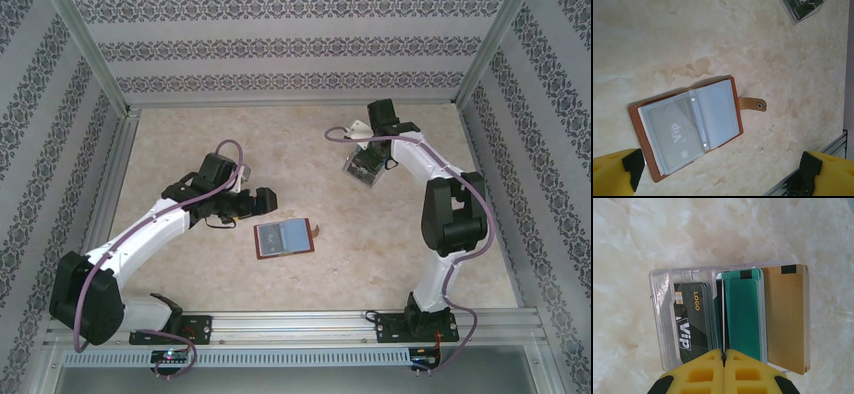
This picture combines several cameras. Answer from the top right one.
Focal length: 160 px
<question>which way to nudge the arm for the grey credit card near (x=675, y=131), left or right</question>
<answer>left</answer>
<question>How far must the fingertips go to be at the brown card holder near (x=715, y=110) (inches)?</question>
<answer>approximately 5.9 in</answer>
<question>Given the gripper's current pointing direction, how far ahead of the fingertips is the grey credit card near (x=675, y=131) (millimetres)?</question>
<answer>approximately 98 mm</answer>
